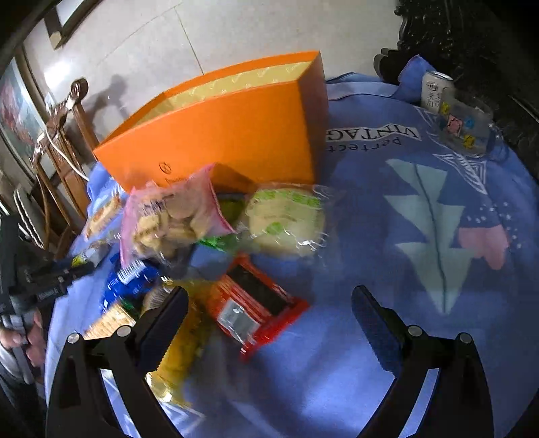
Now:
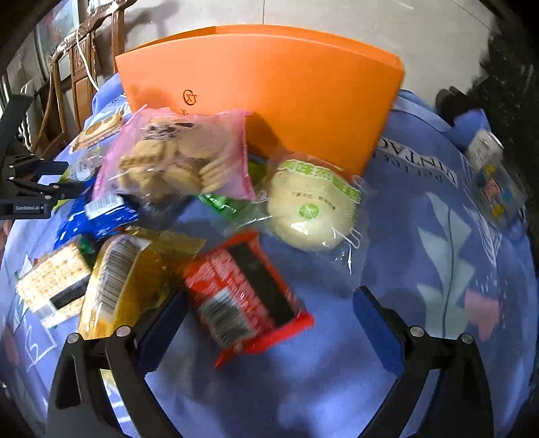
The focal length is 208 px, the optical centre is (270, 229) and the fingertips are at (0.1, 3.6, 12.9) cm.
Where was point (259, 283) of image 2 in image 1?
[252, 289]
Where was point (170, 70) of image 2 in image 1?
[141, 152]
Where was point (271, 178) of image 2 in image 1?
[245, 211]
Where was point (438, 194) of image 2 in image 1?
[399, 157]
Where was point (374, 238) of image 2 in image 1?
[344, 226]
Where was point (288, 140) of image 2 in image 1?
[252, 174]
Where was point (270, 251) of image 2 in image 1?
[261, 265]
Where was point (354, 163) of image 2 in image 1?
[307, 171]
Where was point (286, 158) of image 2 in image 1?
[256, 190]
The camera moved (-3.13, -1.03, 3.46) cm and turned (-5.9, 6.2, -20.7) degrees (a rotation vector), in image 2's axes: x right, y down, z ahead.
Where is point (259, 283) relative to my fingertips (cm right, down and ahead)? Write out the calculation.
Match in image 1: (252, 289)
Lens distortion: small
Corrected for the turn = (252, 289) rotated by (5.9, -6.2, 20.7) degrees = (214, 254)
Disparity in x = 214 - 259 = -45 px
Pixels from centre = 214 - 270 = -56 px
Depth = (focal length · move right - pixels from centre · move ahead) / disparity = (208 · (-3.13) - (-56) · 3.46) / (-45) = (-651.04 - (-193.76)) / (-45) = -457.28 / (-45) = 10.2 cm
Right of the camera = (x - centre x) · depth / focal length = (259 - 270) · 10.2 / 208 = -0.5 cm
Down from the camera = (y - centre y) · depth / focal length = (283 - 229) · 10.2 / 208 = 2.6 cm
From the fingertips = (right, down, depth) - fingertips = (-0.5, 2.6, 10.2) - (0.1, 3.6, 12.9) = (-0.6, -1.0, -2.7) cm
If I closed now, would that point be between the fingertips? maybe
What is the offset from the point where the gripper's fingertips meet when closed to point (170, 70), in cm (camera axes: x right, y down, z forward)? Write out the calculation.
Match in image 1: (141, 152)
Lens distortion: too large to triangulate
Depth ≈ 13.8 cm
Right of the camera ≈ -9.6 cm
Down from the camera ≈ -15.2 cm
From the fingertips = (right, down, depth) - fingertips = (-9.6, -15.2, 13.8) - (0.1, 3.6, 12.9) = (-9.7, -18.8, 0.9) cm
If I closed now, would that point be between the fingertips? no
